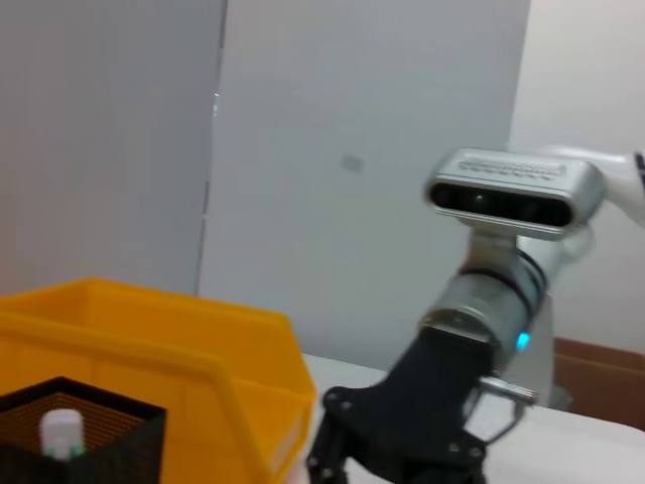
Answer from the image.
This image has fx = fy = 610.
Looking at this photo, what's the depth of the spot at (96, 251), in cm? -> 63.7 cm
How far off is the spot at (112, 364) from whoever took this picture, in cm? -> 39.4 cm
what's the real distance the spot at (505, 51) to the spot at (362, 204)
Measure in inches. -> 10.5 in
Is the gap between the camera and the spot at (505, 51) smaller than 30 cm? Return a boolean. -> false
